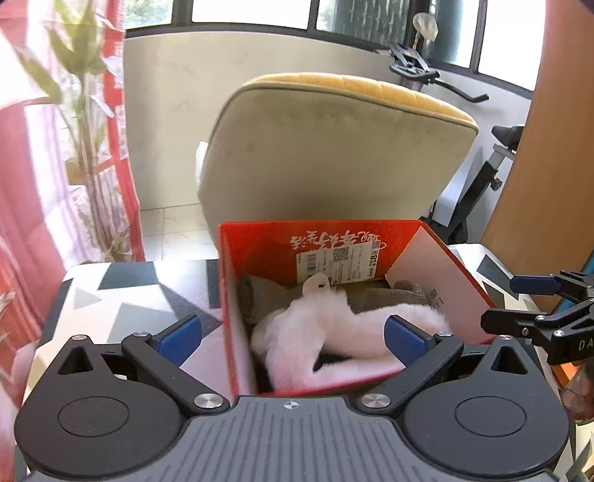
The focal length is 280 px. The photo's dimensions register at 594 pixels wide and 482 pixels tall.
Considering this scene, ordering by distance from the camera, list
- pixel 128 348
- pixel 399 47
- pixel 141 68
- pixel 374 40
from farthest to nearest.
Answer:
1. pixel 374 40
2. pixel 399 47
3. pixel 141 68
4. pixel 128 348

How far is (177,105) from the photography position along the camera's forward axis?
1245mm

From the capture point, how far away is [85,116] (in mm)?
399

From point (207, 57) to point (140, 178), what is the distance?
0.758 m

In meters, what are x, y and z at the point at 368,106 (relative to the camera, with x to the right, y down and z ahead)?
(0.082, -0.154, 0.292)

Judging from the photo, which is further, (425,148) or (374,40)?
(374,40)

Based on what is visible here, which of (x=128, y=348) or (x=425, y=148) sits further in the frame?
(x=425, y=148)

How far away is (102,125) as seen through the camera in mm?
479

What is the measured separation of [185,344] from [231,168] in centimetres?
29.1

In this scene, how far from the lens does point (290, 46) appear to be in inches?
49.40

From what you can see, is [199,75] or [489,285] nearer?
[489,285]

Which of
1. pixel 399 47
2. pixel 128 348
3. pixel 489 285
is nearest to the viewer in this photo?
pixel 128 348

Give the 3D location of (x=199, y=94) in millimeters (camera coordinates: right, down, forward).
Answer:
(-495, -755, 1256)

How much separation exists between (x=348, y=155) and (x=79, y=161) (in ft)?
1.597

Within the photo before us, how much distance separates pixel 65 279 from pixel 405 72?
4.267 feet

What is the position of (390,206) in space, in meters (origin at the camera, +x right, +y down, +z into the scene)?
(0.156, -0.058, 0.455)

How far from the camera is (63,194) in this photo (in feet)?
1.207

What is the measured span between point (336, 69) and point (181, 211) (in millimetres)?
1225

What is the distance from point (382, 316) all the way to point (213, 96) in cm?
139.9

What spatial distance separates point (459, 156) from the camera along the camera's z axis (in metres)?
0.402

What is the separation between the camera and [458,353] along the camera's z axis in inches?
3.11

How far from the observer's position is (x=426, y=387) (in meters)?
0.066

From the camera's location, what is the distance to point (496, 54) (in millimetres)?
1005
